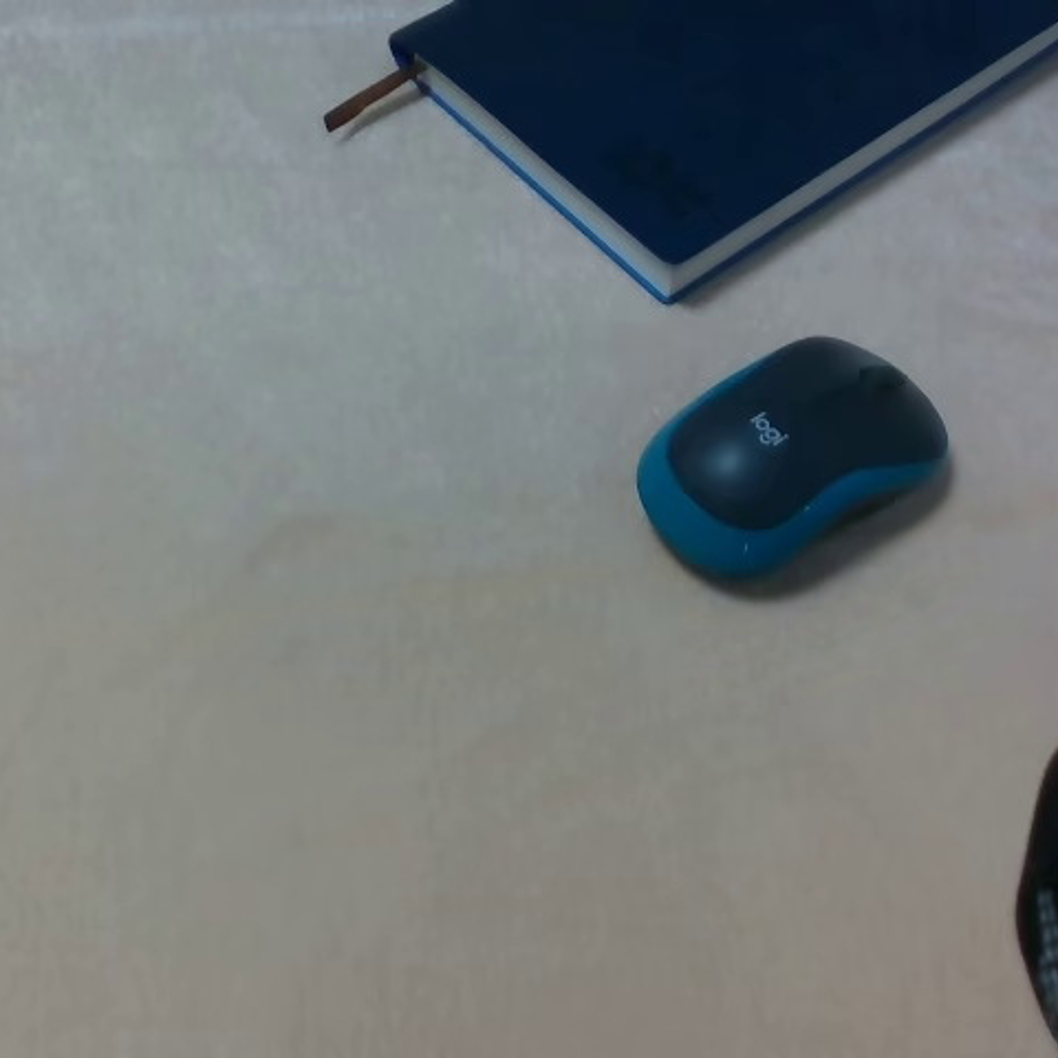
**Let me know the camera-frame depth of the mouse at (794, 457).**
about 37.9 centimetres

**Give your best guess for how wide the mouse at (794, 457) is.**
about 5.4 centimetres

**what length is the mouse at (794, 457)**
about 8.8 centimetres

